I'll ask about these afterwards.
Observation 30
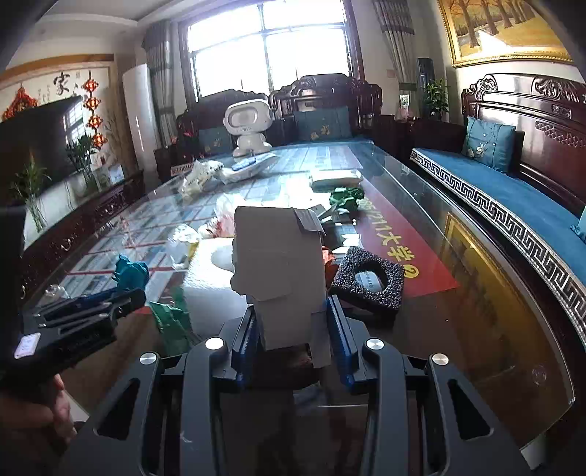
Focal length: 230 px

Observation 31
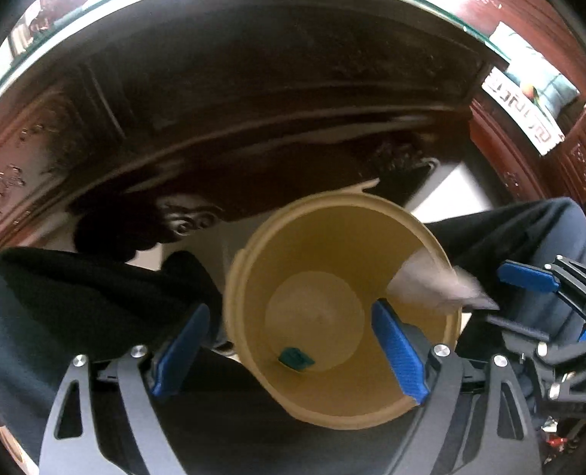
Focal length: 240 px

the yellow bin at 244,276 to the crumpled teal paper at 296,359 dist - 26 centimeters
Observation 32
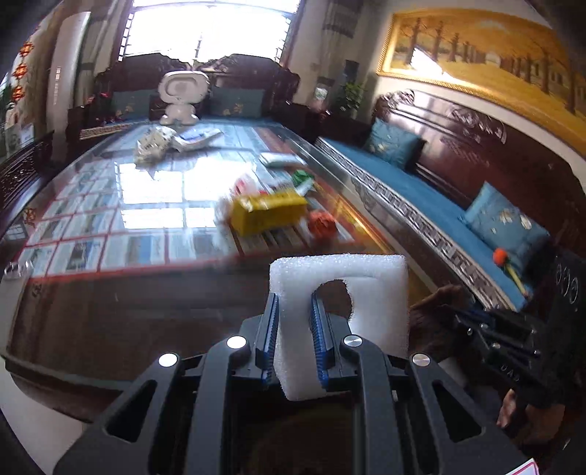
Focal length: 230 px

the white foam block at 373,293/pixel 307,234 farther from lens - pixel 307,234
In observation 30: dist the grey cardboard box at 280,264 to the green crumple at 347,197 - 29 centimeters
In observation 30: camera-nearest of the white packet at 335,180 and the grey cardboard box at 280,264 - the grey cardboard box
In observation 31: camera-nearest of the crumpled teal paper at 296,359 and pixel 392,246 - pixel 392,246
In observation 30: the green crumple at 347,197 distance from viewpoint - 36 centimeters
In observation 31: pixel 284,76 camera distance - 16 centimeters
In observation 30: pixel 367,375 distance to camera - 6 centimeters
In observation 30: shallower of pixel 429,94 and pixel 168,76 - pixel 429,94
